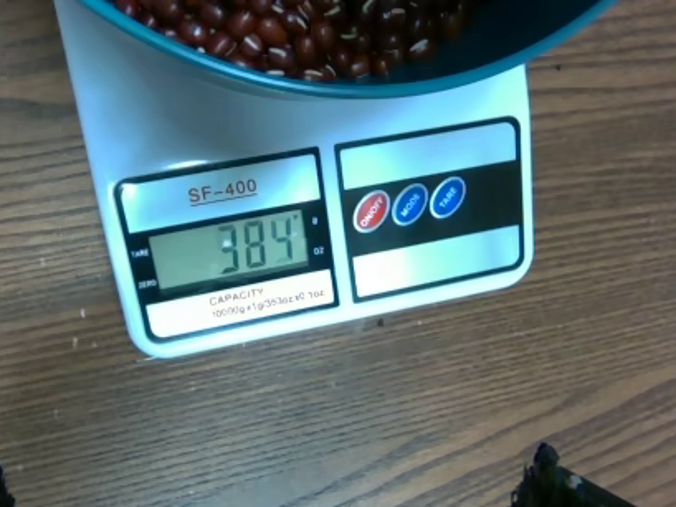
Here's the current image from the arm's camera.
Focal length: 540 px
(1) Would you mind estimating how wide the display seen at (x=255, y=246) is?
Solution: 18 mm
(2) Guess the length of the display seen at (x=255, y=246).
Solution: 51 mm
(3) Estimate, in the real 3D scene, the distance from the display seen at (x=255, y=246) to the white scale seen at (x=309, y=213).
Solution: 22 mm
